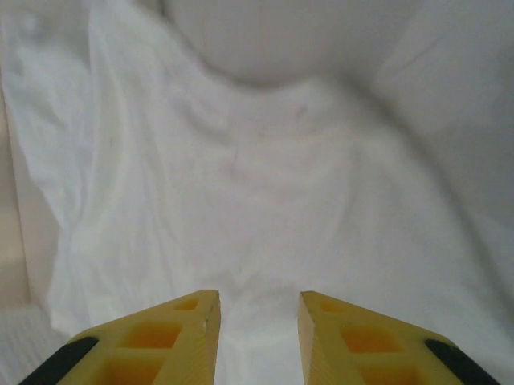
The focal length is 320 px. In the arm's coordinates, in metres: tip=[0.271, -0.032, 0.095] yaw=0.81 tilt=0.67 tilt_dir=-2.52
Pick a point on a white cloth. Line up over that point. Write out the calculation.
White cloth: at (186, 180)
Going straight down, the gripper lands at: (363, 215)
Gap right in the picture ~ -0.133 m
Gap up in the picture ~ -0.009 m, after correcting for the viewing angle (in raw pixels, the point is above the landing spot)
Picture right, in the arm's axes = (cos(yaw), sin(yaw)) = (cos(0.81), sin(0.81)) = (0.689, 0.724)
Picture up, in the arm's axes = (-sin(yaw), cos(yaw)) = (-0.724, 0.689)
Move = gap right * picture right + gap up * picture up = -0.133 * (0.689, 0.724) + (-0.009) * (-0.724, 0.689) = (-0.085, -0.102) m
Goal = tip + move = (0.271, -0.032) + (-0.085, -0.102) = (0.186, -0.134) m
Distance to move = sqrt((-0.085)**2 + (-0.102)**2) = 0.133 m
Lined up to begin with (within 0.02 m)? 0.133 >= 0.02, so no
